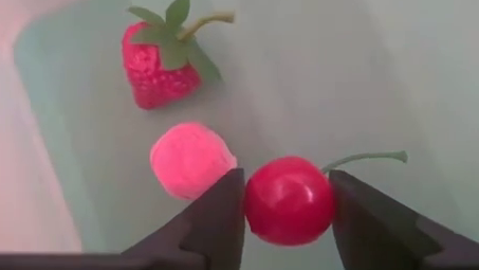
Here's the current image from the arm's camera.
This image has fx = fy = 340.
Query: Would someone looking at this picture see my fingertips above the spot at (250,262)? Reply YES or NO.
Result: YES.
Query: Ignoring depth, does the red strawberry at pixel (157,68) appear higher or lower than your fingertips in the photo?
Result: The red strawberry at pixel (157,68) is higher in the photo.
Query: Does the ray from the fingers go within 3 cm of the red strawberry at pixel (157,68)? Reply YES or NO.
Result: NO.
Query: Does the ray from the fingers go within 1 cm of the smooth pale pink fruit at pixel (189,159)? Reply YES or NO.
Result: NO.
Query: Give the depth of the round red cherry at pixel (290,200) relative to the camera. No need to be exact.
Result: I'd estimate 10 cm.
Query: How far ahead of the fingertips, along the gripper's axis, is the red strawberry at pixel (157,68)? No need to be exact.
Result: Estimated 3 cm.
